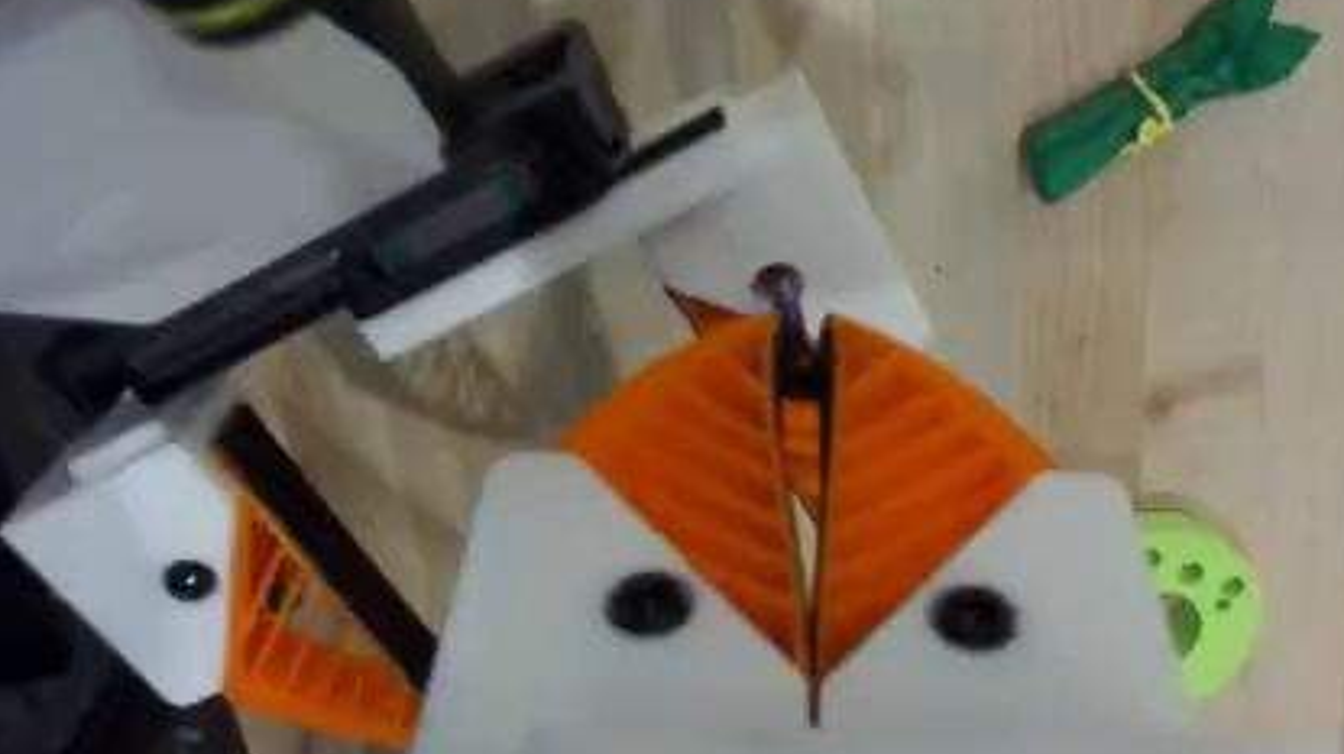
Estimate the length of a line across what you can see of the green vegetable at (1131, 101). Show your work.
Physical span ≈ 8.7 cm
Opposite edges: (1025, 158), (1276, 24)
Span in pixels = √((1276 - 1025)² + (158 - 24)²) = 285 px
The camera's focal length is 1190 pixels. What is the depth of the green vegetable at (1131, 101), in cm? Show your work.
Distance = focal length × physical span / span in pixels = 1190 × 8.7 / 285 = 36.3 cm
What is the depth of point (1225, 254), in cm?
42.7
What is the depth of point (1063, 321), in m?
0.43
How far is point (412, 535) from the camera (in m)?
0.43
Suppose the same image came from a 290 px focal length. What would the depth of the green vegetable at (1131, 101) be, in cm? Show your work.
Distance = focal length × physical span / span in pixels = 290 × 8.7 / 285 = 8.9 cm
